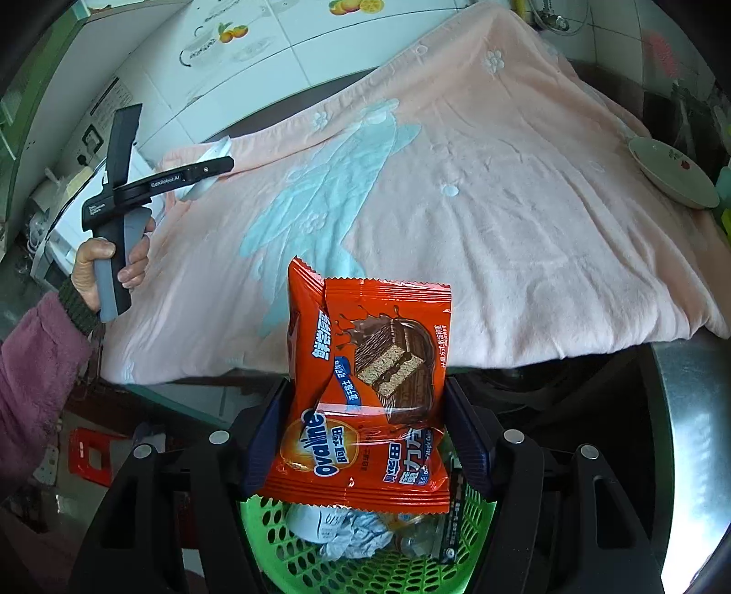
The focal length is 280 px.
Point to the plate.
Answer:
[672, 172]

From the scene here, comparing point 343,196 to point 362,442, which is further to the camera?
point 343,196

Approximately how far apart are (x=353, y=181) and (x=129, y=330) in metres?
0.454

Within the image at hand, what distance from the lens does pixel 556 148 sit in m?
0.285

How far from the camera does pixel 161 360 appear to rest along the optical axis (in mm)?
288

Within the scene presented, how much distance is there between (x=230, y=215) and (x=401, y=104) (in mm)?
376

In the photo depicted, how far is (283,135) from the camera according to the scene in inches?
19.14

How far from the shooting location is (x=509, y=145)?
314 mm

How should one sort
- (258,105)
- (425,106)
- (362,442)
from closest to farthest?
1. (362,442)
2. (425,106)
3. (258,105)

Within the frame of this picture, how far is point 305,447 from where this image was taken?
9.6 centimetres

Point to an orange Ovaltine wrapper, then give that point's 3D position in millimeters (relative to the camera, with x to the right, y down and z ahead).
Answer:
[370,389], at (2, 29, 101)

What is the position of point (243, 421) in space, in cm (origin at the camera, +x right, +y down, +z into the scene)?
(-3.9, 3.6, 8.0)

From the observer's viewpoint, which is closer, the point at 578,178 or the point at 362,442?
the point at 362,442

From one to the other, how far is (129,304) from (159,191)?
5.03 inches

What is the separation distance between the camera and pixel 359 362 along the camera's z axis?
0.105 metres

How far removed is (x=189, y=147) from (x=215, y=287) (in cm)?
45.3

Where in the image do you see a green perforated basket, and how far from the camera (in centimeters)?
(283, 544), 23.4 centimeters

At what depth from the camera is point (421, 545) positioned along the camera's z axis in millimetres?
228

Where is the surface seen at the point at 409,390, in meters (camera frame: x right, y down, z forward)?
(0.017, 0.030, 0.104)

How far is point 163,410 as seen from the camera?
22.28 inches
